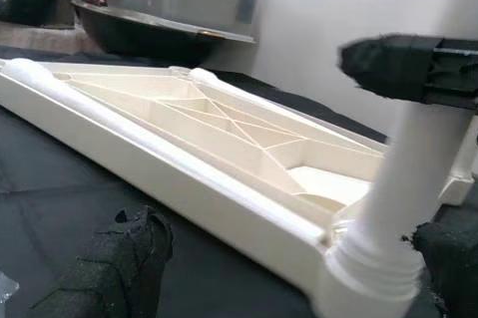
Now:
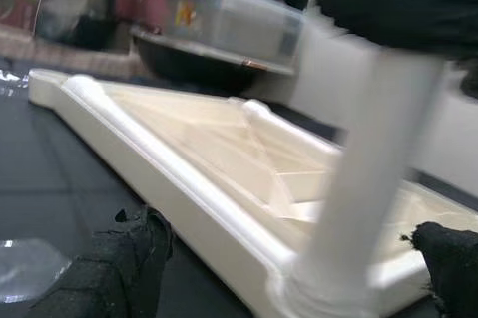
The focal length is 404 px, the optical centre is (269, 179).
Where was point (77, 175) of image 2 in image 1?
[21, 176]
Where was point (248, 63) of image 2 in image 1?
[204, 33]
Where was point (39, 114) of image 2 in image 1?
out of view
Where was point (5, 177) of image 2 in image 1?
out of view
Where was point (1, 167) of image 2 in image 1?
out of view
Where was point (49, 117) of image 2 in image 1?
out of view
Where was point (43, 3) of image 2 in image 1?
out of view
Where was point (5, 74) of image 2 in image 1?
out of view
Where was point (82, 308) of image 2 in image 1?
on the gripper
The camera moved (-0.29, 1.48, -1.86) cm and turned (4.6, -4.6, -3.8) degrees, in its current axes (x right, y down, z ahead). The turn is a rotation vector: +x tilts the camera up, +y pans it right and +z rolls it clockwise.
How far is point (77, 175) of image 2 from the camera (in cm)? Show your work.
Match in image 1: (21, 176)
Lens distortion: small
Corrected for the turn = (21, 176) rotated by (-4.6, 4.6, 3.8) degrees = (63, 193)
Disparity in y = 193 − 175 = 18 px
Pixels from centre = 193 − 179 = 14 px
Depth = (focal length × move down − pixels from centre × move ahead) ÷ disparity = (404 × 1.48 − 14 × (-1.86)) ÷ 18 = (597.92 − (-26.04)) ÷ 18 = 623.96 ÷ 18 = 34.7 cm
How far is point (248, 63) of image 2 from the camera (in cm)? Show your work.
Match in image 1: (204, 33)
Lens distortion: small
Corrected for the turn = (204, 33) rotated by (-4.6, 4.6, 3.8) degrees = (247, 67)
Disparity in y = 67 − 63 = 4 px, too small to triangulate
Depth ≈ 89.7 cm
